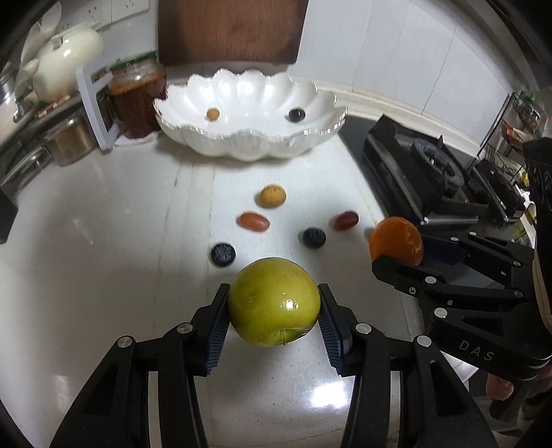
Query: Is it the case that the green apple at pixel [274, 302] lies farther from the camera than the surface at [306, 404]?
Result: no
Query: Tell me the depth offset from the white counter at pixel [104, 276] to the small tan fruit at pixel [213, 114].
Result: 13.5 centimeters
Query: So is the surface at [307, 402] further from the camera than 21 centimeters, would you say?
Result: no
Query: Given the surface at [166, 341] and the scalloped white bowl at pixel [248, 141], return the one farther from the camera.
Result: the scalloped white bowl at pixel [248, 141]
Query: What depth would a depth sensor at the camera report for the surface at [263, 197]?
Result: 21.3 centimeters
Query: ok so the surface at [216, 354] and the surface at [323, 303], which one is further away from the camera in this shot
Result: the surface at [323, 303]
